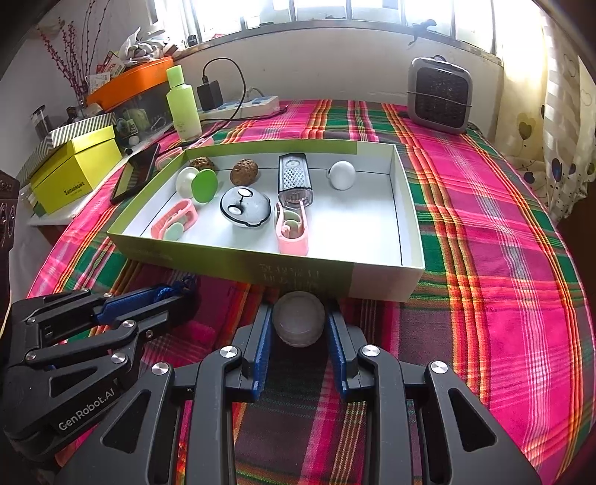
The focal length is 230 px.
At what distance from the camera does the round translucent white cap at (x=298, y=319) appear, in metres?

0.114

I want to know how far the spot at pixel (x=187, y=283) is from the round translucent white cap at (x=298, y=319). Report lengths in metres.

0.088

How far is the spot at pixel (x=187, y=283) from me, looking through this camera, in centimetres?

15.0

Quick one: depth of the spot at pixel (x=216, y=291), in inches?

5.8

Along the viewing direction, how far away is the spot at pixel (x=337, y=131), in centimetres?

30.3

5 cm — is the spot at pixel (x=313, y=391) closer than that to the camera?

nope

